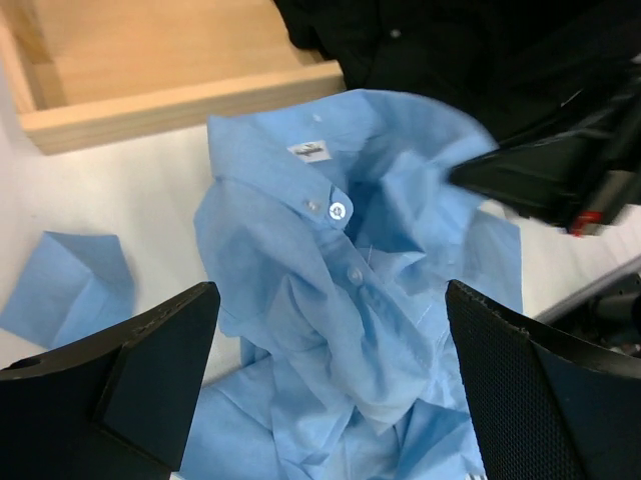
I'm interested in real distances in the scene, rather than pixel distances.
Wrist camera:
spatial distance point (139,438) to point (212,154) ... 20.6 cm
point (151,317) camera distance ... 10.6 cm
depth of point (212,154) ... 26.5 cm
range offset point (460,355) behind point (139,438) ... 4.2 cm
point (78,174) distance to camera ... 37.2 cm
distance from point (239,340) to point (273,354) ... 5.8 cm
point (239,340) depth value ... 37.7 cm
